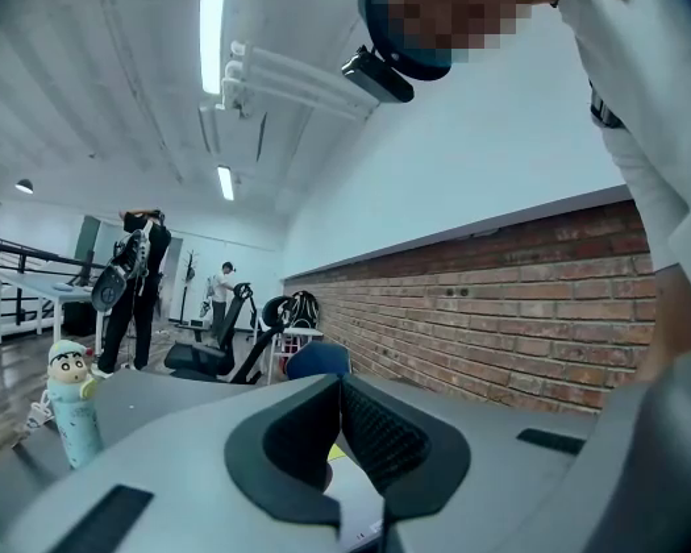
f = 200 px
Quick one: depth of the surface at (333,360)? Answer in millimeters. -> Somewhere near 1234mm.
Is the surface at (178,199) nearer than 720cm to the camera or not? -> Yes
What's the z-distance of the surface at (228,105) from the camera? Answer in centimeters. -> Looks like 145.0cm.
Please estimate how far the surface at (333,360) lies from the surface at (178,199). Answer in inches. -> About 219.3in, straight-line.
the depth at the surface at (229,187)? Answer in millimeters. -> Its depth is about 3272mm.
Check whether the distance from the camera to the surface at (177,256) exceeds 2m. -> Yes
